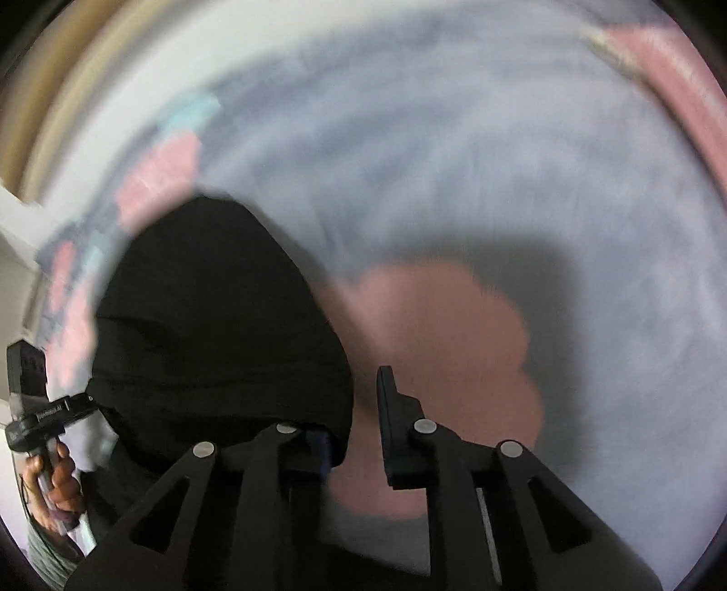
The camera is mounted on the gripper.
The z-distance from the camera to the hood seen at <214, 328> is 14.9 centimetres.
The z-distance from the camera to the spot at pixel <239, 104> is 26.4 centimetres.
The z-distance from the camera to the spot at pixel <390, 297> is 14.4 centimetres.
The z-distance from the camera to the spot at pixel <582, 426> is 9.2 centimetres.
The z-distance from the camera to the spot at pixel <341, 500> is 11.8 centimetres.
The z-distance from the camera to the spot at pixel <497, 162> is 14.6 centimetres.
